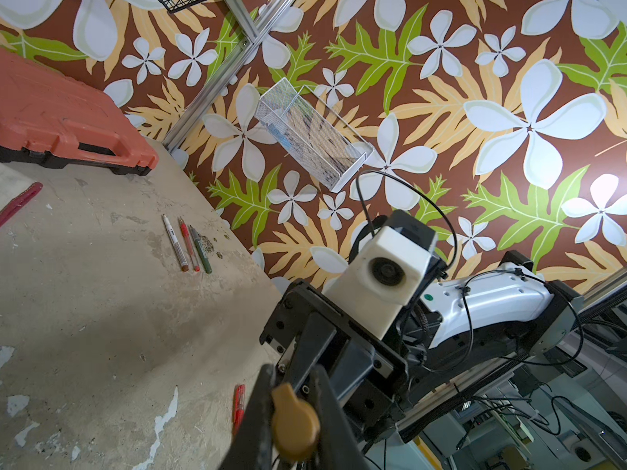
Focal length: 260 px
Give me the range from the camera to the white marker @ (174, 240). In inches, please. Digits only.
18.5
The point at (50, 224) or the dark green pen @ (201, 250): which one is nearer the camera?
point at (50, 224)
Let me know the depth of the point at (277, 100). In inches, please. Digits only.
25.9
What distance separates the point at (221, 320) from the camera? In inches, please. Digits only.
17.6
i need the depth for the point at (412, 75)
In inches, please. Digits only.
26.5
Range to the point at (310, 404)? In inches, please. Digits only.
2.9
